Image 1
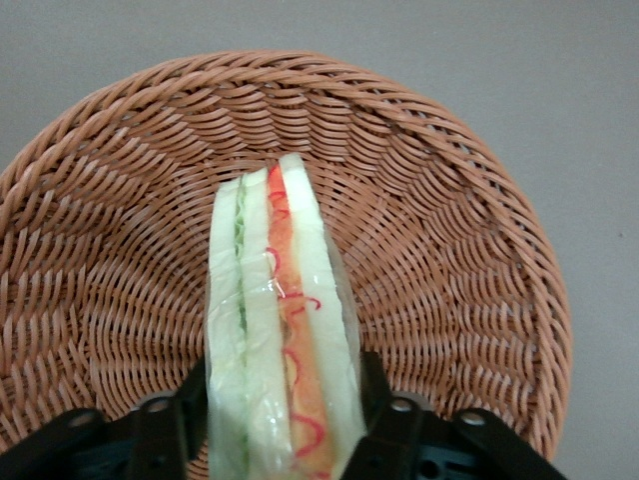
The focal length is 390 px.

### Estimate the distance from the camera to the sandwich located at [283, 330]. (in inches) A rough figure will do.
5

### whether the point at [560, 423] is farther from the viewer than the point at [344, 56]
No.

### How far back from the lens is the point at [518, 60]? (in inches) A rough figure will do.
9

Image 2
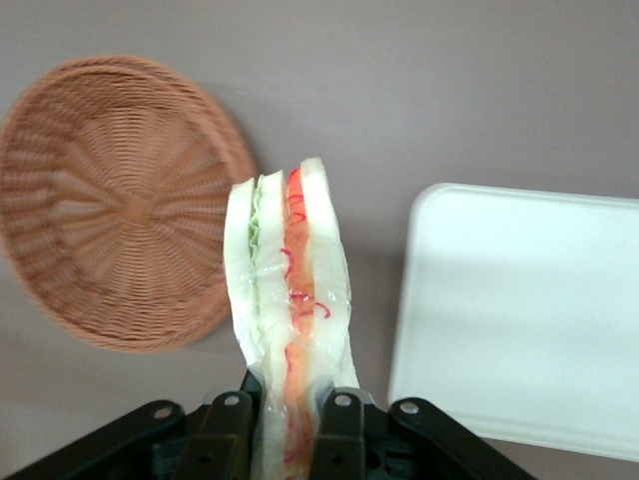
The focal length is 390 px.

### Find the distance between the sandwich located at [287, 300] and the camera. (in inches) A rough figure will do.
6

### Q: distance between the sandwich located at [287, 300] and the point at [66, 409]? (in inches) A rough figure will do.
20

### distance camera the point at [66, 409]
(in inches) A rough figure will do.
19

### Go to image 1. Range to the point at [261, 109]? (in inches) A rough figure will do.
7

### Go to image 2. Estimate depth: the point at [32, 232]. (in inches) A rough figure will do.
17

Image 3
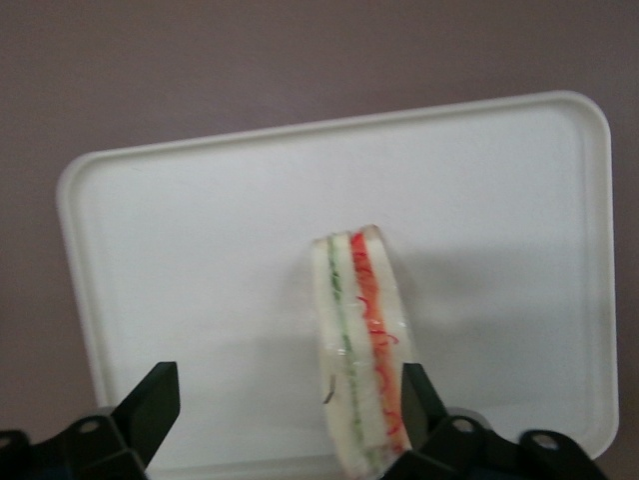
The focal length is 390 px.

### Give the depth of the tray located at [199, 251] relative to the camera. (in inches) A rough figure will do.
11

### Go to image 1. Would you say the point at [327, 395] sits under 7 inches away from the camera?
Yes.

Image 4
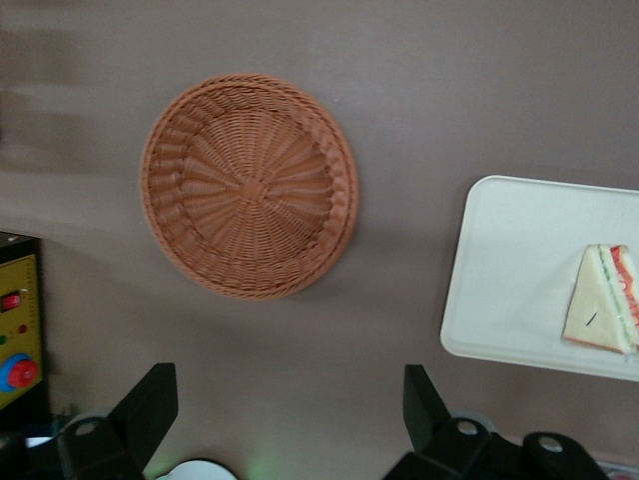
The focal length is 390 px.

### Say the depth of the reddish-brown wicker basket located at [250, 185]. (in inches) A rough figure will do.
21

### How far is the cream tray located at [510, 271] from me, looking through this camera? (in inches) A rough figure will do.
21

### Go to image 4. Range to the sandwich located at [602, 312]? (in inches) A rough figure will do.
21

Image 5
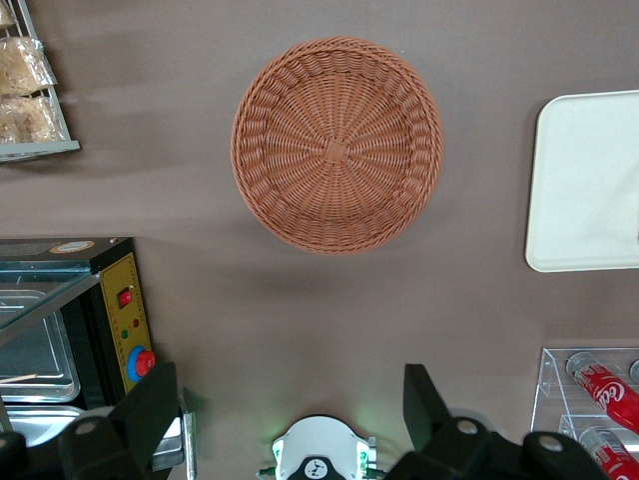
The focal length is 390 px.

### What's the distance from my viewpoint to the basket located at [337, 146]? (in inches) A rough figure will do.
23

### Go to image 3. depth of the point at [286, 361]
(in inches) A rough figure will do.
11

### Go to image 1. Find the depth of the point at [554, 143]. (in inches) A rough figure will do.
9

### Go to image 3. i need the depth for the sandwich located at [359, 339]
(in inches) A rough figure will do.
9

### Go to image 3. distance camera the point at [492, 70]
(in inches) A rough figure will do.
10

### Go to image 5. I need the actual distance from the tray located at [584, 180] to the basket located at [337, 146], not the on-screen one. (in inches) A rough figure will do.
15

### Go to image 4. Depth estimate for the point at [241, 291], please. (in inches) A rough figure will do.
21

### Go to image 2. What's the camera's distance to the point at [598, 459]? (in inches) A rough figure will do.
16

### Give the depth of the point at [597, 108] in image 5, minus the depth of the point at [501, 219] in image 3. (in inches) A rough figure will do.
11

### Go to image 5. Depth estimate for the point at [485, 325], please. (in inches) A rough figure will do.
26

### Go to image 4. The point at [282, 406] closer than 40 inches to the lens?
Yes.

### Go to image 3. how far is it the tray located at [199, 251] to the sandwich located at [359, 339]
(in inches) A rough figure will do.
5

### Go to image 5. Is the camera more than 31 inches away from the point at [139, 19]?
No.

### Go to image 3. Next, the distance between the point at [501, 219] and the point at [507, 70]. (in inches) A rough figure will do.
4

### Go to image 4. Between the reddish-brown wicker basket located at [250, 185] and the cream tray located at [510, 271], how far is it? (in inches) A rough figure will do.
15

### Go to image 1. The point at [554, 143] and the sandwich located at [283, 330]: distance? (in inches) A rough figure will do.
8

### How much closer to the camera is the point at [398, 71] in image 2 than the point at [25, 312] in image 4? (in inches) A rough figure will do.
9

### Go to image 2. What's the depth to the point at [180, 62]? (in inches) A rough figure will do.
16

